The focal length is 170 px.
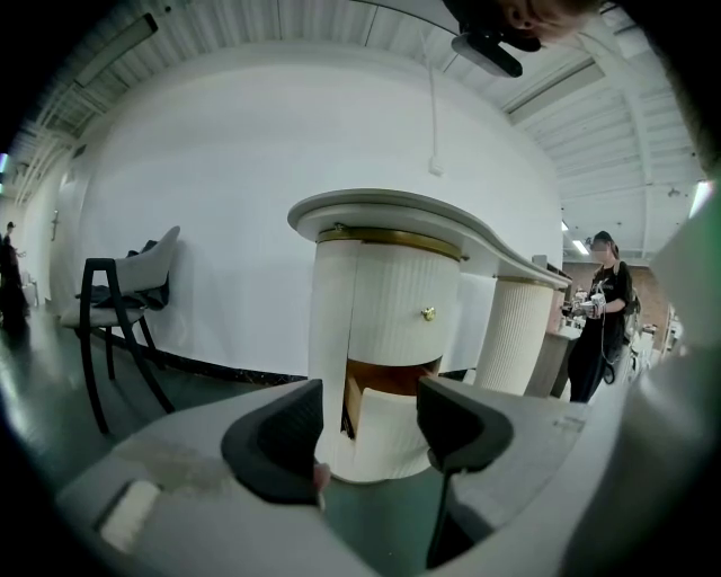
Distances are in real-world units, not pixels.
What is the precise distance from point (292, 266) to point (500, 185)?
1.50m

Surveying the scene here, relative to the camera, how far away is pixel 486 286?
96.7 centimetres

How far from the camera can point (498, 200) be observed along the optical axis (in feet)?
3.07

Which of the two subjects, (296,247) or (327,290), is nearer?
(327,290)

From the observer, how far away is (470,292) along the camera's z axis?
0.94 m

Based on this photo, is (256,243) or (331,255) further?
(256,243)

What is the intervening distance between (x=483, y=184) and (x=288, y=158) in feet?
3.90

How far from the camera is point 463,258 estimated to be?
420 mm

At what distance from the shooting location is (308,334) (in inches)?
30.78

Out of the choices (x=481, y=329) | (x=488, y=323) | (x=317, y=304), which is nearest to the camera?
(x=317, y=304)

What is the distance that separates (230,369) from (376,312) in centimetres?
92.5

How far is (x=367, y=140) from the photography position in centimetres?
70.7

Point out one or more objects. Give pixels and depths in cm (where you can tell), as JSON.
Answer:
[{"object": "dark chair", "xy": [118, 304]}, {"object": "white fluted cabinet", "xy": [328, 326], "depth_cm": 33.1}]

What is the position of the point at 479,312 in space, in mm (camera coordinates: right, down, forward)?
(730, 125, 979)

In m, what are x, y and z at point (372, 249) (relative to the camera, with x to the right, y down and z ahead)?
(0.010, -0.075, 0.286)

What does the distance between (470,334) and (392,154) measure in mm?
1154

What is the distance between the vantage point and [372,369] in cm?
31.3

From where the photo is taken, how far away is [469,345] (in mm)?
996
